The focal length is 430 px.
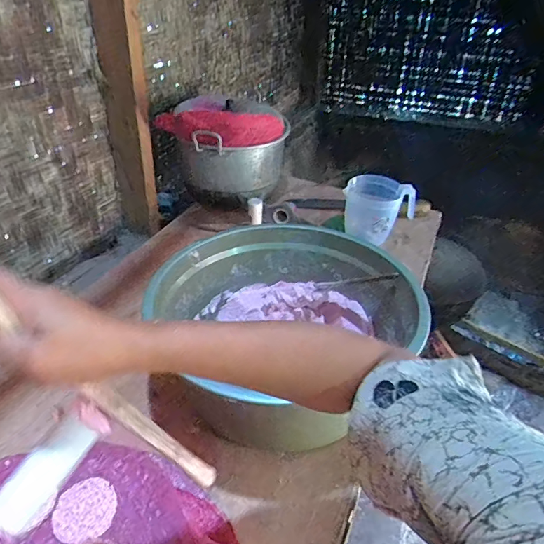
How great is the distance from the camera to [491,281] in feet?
6.52

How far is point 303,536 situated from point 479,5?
5.966 ft

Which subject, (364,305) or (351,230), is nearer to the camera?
(364,305)

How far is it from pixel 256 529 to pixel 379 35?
200.2 cm

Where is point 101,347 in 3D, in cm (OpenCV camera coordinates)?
(-12.7, 5.6, 32.1)

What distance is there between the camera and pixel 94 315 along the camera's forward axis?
32.9 centimetres

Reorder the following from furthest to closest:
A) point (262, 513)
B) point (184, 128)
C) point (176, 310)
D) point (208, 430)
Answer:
1. point (184, 128)
2. point (176, 310)
3. point (208, 430)
4. point (262, 513)

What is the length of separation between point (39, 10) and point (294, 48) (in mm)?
1224

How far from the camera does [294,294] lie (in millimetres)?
782

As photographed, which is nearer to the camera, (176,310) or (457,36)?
(176,310)

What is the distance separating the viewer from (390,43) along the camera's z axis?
187.6 centimetres

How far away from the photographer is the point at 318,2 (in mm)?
1883

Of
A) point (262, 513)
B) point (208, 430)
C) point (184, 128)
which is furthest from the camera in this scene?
point (184, 128)

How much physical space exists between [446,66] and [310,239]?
152.9 centimetres

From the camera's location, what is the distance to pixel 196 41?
126.2 centimetres

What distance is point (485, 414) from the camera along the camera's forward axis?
296mm

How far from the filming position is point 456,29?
1.70 metres

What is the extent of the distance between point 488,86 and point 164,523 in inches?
71.85

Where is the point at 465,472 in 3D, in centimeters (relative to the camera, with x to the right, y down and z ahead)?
(11.7, 12.2, 26.2)

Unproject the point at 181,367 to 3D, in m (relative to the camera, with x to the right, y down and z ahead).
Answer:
(-0.072, 0.076, 0.344)

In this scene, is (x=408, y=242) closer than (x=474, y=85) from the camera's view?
Yes

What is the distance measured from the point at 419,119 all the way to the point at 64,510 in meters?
2.03

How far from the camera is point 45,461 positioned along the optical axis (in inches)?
12.88
